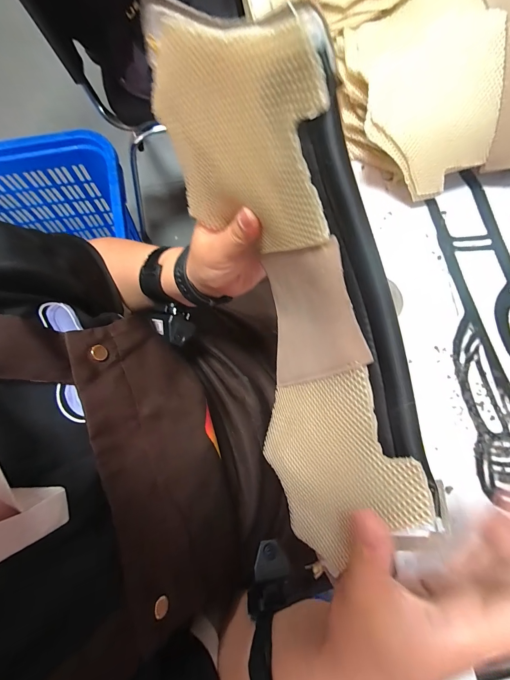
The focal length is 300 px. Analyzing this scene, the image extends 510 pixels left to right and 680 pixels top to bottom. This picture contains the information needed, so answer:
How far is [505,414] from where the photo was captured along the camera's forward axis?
30.6cm

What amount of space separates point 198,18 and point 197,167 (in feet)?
0.225

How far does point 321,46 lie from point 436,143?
0.873ft

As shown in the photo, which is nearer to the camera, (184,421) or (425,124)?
(184,421)

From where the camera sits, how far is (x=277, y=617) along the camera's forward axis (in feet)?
0.736

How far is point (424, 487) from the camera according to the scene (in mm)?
141

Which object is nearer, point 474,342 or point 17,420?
point 17,420

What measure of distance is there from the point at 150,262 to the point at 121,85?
0.724 m

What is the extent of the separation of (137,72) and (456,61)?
72.2cm

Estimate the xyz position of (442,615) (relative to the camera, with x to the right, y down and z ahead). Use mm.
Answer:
(86, 128, 136)

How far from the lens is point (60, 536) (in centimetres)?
18.8

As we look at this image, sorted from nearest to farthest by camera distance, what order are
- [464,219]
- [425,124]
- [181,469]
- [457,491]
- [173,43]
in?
[173,43], [181,469], [457,491], [425,124], [464,219]

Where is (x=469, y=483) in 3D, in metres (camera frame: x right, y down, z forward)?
(0.202, 0.137, 0.286)

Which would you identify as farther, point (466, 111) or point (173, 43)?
point (466, 111)

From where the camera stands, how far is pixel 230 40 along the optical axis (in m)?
0.147

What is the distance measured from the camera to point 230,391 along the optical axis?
0.370 m

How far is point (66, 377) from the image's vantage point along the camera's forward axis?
0.214 m

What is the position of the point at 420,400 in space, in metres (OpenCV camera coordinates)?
(0.164, 0.063, 0.306)

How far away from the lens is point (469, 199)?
36.3 cm

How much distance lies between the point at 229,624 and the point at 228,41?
0.418 metres

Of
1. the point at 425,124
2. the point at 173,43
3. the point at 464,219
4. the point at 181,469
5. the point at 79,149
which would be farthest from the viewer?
the point at 79,149

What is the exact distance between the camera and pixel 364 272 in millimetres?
155

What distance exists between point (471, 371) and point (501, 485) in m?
0.109
